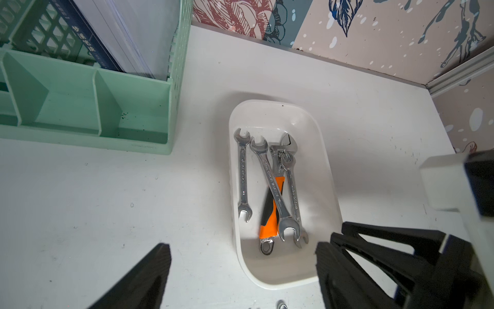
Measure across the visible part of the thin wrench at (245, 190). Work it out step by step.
True size ~ 14.1 cm
Endpoints: (242, 137), (247, 221)
Apparent size = sqrt((247 - 242)**2 + (221 - 137)**2) = 84 px
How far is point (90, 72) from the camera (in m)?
0.209
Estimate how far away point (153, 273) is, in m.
0.079
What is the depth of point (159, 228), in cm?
24.9
